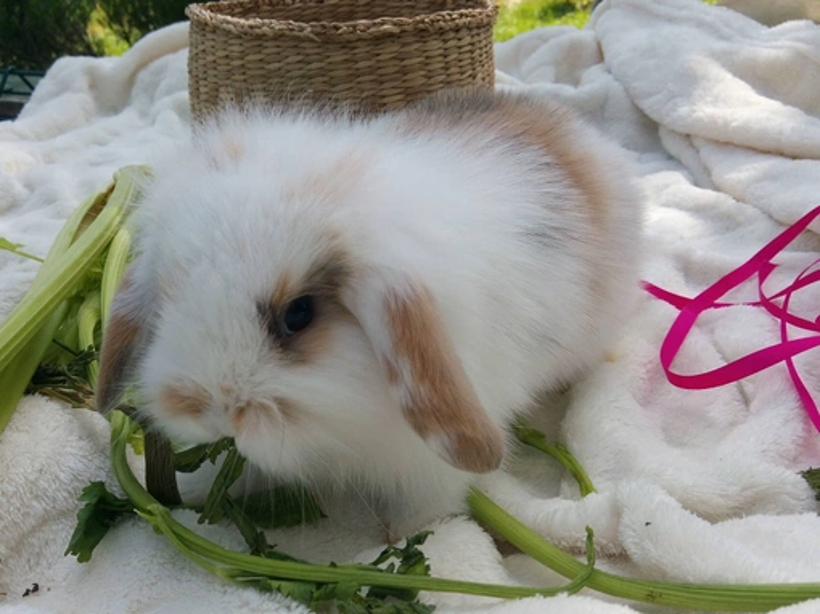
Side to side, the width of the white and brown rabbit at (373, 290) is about 0.13 meters.
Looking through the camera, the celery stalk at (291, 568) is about 0.35 meters away.
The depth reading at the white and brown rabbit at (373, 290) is 0.34 meters.
